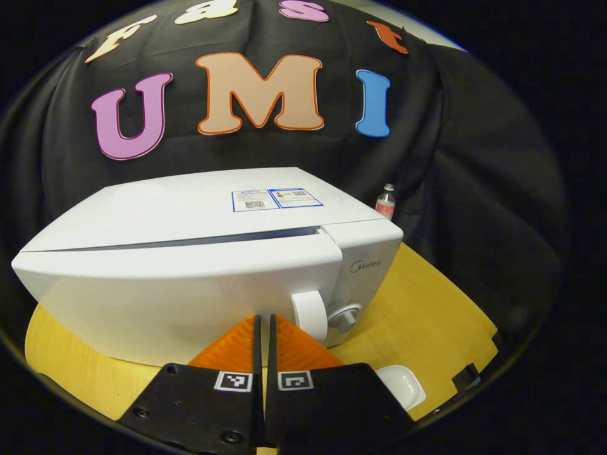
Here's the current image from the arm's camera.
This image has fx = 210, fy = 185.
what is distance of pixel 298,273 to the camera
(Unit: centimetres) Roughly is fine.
13 cm

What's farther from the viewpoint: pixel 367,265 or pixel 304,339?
pixel 367,265

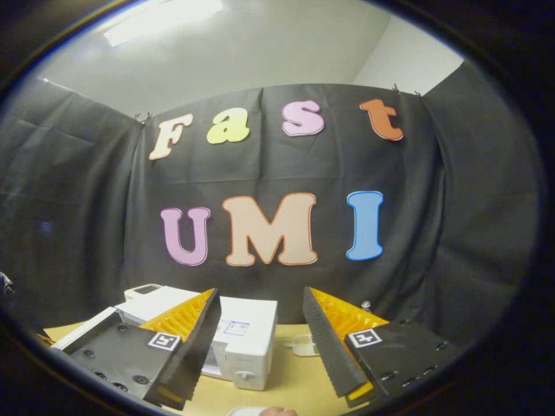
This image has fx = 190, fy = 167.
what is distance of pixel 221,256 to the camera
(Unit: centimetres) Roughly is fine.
75 cm

